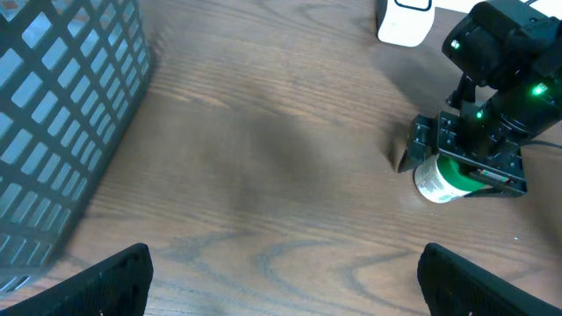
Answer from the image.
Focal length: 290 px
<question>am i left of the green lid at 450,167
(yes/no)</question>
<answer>Yes.</answer>
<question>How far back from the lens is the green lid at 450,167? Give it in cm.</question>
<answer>34.9</answer>
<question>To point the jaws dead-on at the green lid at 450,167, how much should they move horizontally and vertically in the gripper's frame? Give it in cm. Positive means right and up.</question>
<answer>20.5, -9.1</answer>
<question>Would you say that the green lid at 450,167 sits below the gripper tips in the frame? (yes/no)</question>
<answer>No.</answer>
